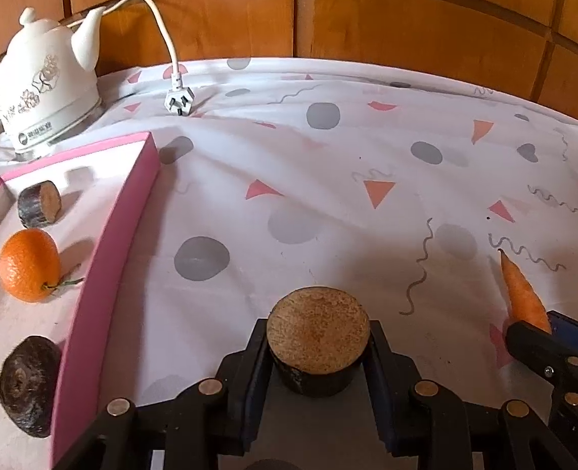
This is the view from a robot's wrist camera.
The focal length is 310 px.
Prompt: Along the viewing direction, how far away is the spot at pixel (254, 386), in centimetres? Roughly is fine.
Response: Maybe 8cm.

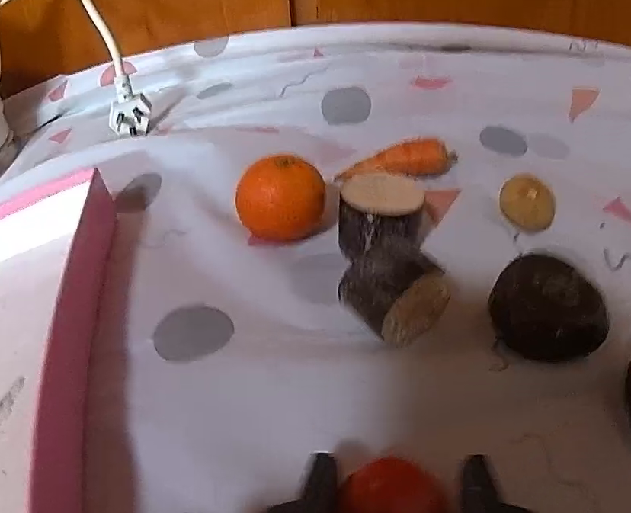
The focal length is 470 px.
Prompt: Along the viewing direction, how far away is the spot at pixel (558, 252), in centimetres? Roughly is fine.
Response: Maybe 19cm.

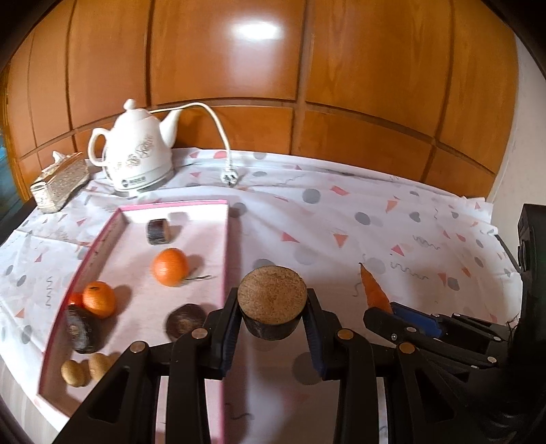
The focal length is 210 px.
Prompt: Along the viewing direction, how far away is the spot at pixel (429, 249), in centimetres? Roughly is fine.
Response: Maybe 30cm.

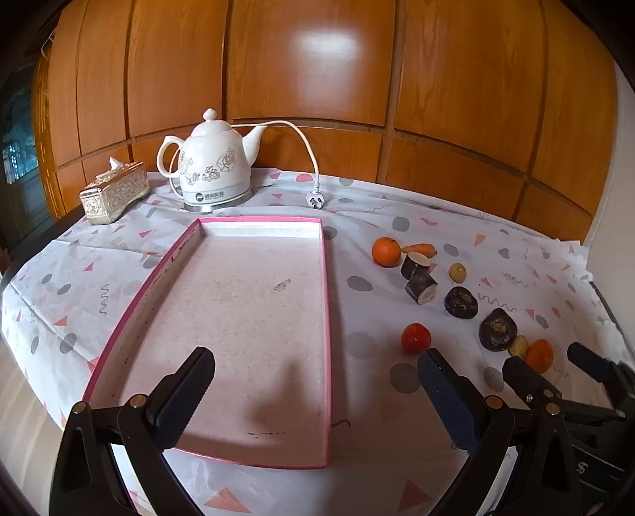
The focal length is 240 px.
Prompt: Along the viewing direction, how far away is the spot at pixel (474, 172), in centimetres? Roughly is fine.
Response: Maybe 45cm.

